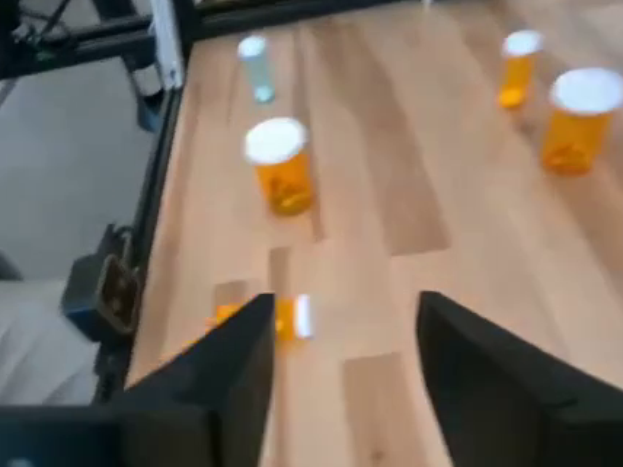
the point at (128,333) depth:
13 in.
the point at (371,120) depth:
18 in.
the point at (210,12) depth:
25 in.
the point at (395,192) depth:
15 in.
